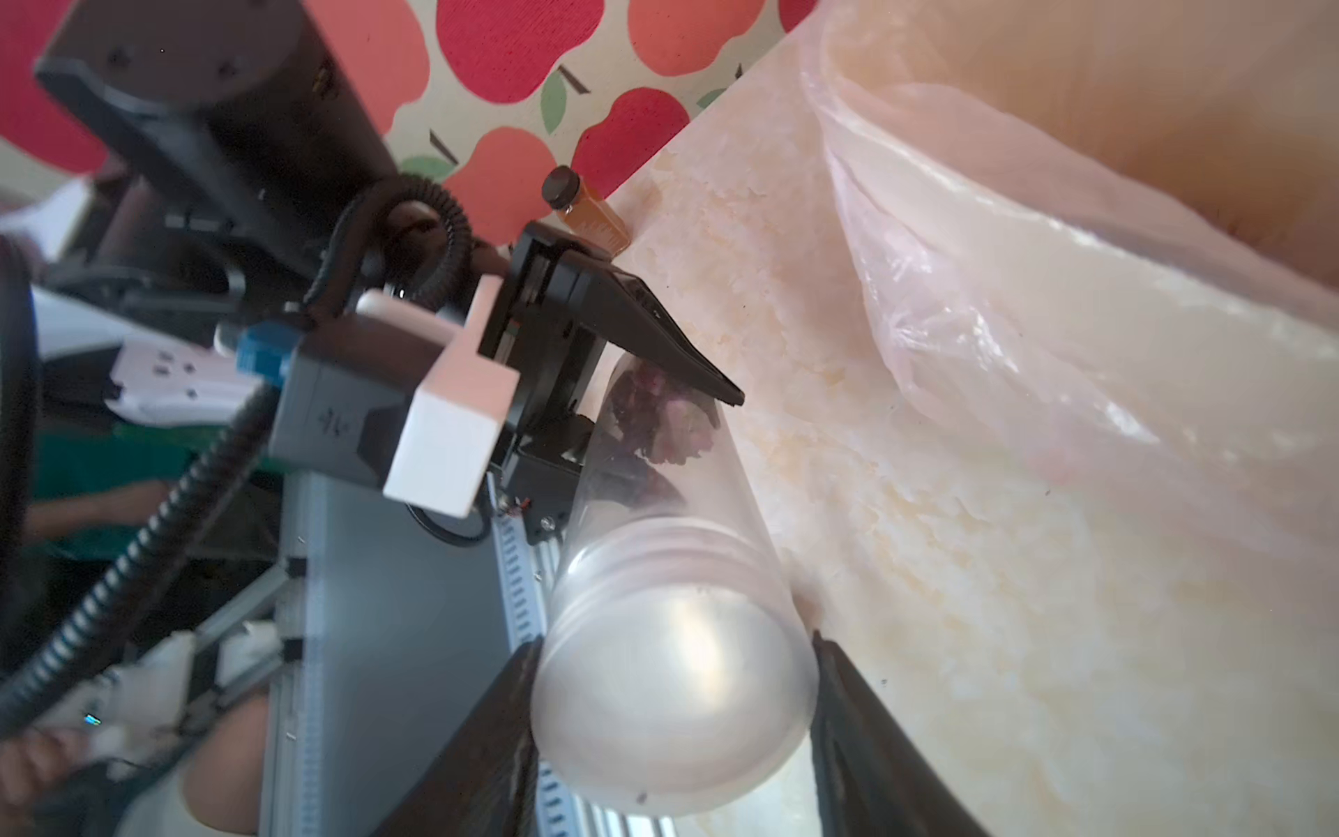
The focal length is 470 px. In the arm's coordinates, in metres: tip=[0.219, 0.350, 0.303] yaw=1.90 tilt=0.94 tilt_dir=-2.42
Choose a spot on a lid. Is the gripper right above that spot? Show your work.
Lid: pixel (674, 681)
Where the gripper would land: (868, 625)
Offset right in the picture ~ 0.004 m
Offset up in the picture ~ 0.001 m
Picture right, in the arm's axes = (cos(yaw), sin(yaw)) = (cos(1.90), sin(1.90)) = (-0.323, 0.946)
Picture up, in the arm's axes = (-sin(yaw), cos(yaw)) = (-0.946, -0.323)
Move = offset right * picture right + offset up * picture up = 0.004 * (-0.323, 0.946) + 0.001 * (-0.946, -0.323) = (-0.002, 0.003) m
New position = tip + move = (0.219, 0.350) + (-0.002, 0.003) = (0.217, 0.353) m
Distance to move = sqrt((-0.002)**2 + 0.003**2) = 0.004 m
Lined up (within 0.02 m)? 0.004 < 0.02, so yes
